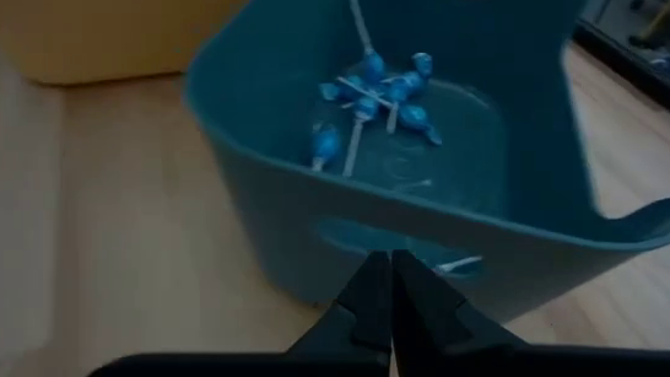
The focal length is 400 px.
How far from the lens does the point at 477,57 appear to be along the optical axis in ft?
1.13

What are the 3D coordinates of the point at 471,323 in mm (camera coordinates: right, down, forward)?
(22, 22, 64)

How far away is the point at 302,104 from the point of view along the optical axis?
0.31 m

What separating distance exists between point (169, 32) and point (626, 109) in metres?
0.42

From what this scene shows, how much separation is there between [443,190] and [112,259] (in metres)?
0.22

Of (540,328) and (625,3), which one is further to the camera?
(625,3)

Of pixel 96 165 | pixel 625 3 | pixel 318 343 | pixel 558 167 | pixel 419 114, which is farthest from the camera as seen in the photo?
pixel 625 3

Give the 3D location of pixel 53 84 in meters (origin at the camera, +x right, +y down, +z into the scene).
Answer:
(-0.222, -0.082, 0.317)

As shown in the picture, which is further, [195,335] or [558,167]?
[558,167]

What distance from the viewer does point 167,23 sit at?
303mm

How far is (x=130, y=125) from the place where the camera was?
0.992 ft

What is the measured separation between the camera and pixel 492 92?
1.140 feet

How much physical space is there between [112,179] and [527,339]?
0.27 metres

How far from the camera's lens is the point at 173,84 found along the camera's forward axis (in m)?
0.34

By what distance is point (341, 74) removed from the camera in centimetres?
35.7

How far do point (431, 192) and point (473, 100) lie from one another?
0.12 meters

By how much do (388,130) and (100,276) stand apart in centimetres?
22.0

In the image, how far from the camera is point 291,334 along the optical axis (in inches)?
8.14

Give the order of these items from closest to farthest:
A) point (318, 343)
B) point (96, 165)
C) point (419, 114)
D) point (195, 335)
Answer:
point (318, 343), point (195, 335), point (96, 165), point (419, 114)

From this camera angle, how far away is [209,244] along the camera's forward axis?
0.24 meters

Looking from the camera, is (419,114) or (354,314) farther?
(419,114)

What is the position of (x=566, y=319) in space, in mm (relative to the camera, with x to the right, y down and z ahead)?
(134, 76, 226)

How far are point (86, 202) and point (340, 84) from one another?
0.21 metres
